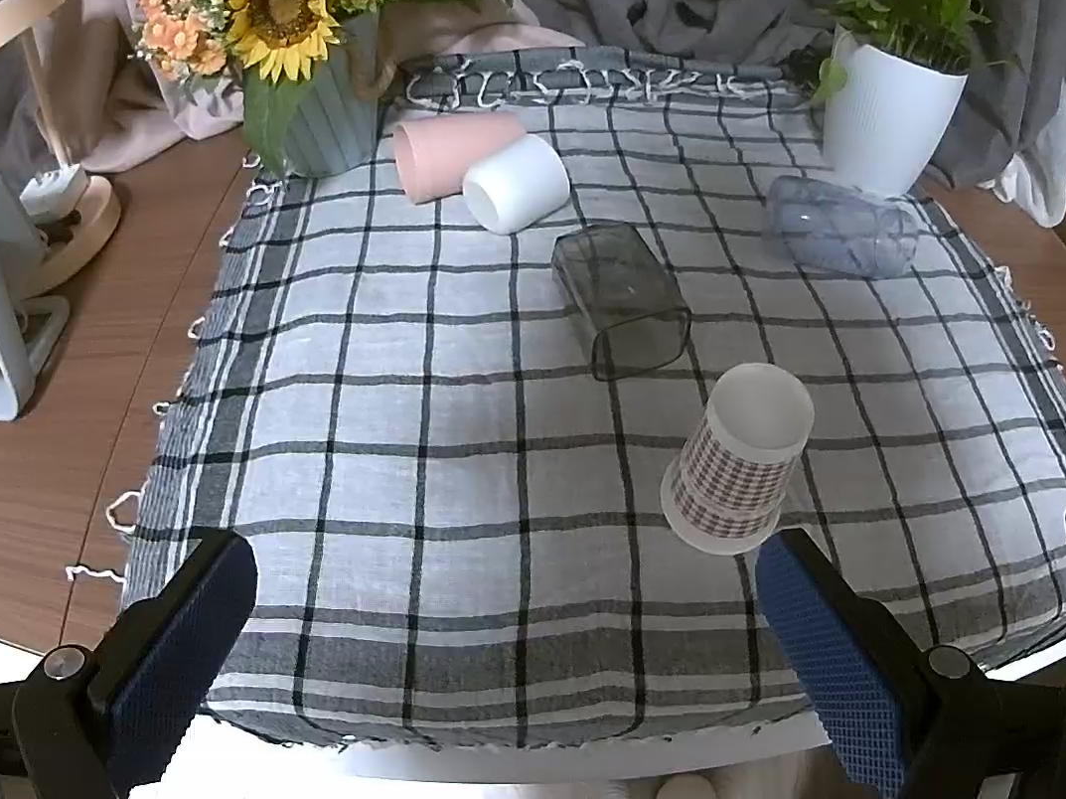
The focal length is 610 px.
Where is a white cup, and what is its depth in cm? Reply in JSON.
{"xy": [516, 183], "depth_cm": 45.0}
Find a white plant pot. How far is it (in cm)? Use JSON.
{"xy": [891, 123], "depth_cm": 45.0}
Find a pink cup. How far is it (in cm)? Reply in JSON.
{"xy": [441, 151], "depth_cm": 47.3}
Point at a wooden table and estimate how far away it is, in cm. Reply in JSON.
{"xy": [96, 382], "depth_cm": 41.8}
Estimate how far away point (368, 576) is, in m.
0.314
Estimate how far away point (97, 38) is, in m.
0.544
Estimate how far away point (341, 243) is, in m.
0.490
